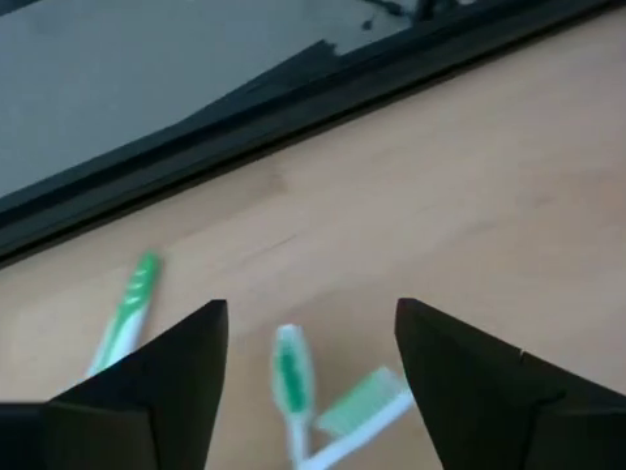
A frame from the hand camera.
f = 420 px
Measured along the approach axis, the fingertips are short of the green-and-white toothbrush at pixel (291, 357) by 4 centimetres.
